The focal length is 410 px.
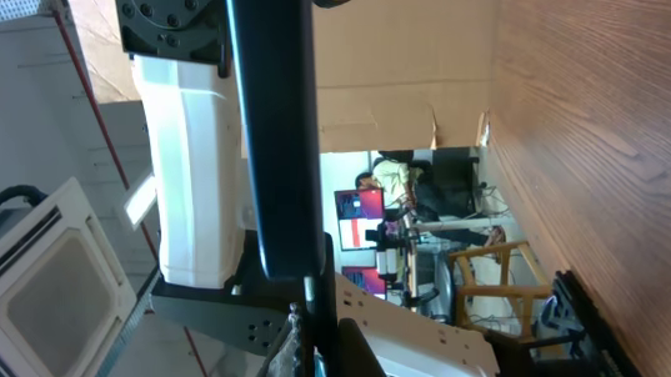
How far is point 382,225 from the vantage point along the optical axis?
107.98 inches

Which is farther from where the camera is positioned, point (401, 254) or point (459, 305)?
point (401, 254)

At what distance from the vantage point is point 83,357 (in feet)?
6.781

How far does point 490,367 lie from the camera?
40.6 centimetres

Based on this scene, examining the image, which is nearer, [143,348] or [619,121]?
[619,121]

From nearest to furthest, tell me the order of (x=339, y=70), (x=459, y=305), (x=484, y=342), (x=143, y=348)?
(x=484, y=342), (x=339, y=70), (x=459, y=305), (x=143, y=348)

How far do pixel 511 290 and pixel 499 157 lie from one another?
149.1 centimetres

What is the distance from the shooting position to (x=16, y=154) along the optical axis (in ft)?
9.218

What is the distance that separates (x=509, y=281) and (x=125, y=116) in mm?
3117

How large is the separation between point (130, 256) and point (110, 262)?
4.223 ft

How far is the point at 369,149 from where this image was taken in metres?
0.880

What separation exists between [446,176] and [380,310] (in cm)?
318.4

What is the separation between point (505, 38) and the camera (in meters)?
0.710

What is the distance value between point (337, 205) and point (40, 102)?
2.405 metres

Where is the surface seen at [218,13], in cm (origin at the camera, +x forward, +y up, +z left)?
(21.4, 9.3, 6.3)

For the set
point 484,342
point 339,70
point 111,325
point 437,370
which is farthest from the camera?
point 111,325

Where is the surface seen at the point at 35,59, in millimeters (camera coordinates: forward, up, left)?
(2956, 956, 2218)

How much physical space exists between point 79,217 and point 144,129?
139.7 cm

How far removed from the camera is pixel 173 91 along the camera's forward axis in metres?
0.246

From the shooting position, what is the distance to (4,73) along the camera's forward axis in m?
2.755

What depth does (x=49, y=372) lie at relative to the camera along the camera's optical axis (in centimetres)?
184.3

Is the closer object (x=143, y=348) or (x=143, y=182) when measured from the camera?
(x=143, y=182)

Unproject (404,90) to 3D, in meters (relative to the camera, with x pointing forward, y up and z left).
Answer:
(0.817, 0.198, -0.138)
